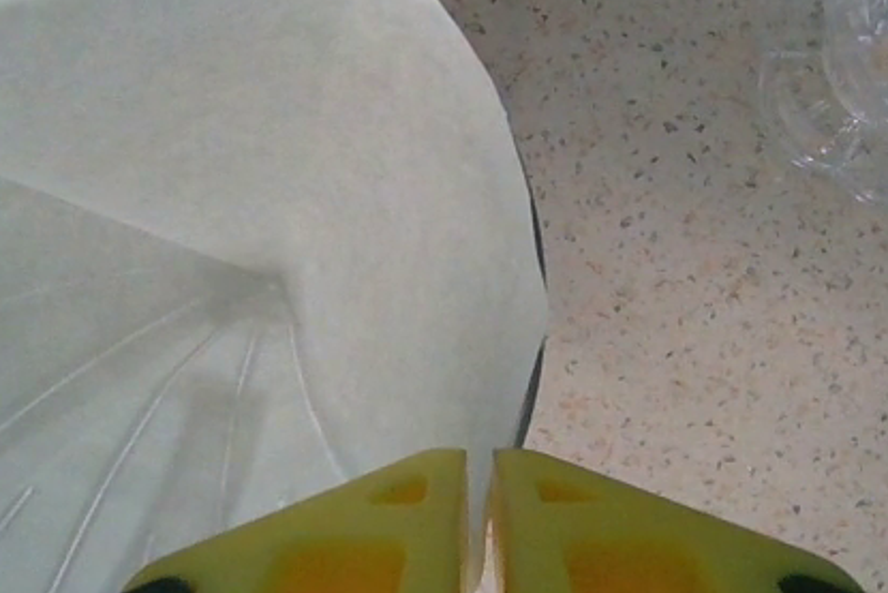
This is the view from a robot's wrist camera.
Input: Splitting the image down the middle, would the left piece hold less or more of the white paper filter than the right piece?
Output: more
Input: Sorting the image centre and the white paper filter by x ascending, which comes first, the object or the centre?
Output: the object
